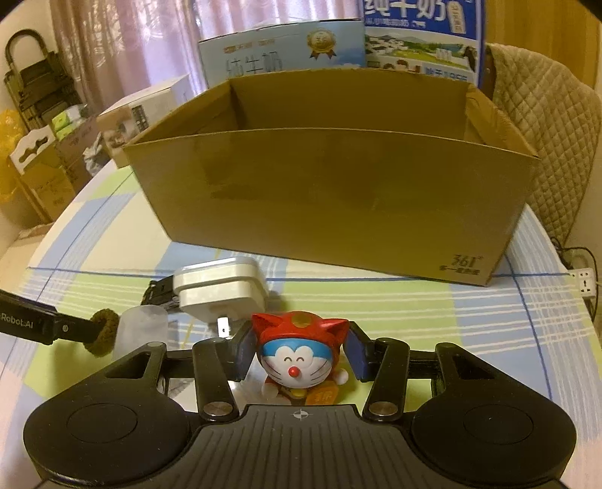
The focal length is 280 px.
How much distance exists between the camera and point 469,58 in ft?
0.98

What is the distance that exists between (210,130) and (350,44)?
27.0 cm

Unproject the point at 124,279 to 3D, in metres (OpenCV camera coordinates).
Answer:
(-0.201, 0.022, 0.275)

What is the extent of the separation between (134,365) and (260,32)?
0.47 metres

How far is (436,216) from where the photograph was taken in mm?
177

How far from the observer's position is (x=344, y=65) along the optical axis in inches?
15.04

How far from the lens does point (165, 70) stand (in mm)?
1130

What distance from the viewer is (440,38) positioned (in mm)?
305

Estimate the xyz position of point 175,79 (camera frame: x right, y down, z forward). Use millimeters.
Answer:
(-259, -373, 450)

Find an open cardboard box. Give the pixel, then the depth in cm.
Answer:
(331, 196), 19.2 cm

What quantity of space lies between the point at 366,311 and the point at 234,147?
159mm

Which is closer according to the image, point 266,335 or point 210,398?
point 210,398

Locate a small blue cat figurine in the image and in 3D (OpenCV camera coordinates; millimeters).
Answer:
(299, 361), at (-1, 45, 120)

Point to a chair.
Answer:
(546,124)

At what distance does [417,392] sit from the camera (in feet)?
0.52

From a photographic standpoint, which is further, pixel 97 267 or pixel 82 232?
pixel 82 232

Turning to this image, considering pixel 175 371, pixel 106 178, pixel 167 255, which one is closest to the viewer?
pixel 175 371

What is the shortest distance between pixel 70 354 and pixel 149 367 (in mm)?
252

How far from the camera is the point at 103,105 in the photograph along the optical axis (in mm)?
1241

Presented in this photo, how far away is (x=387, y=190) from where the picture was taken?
0.17 m
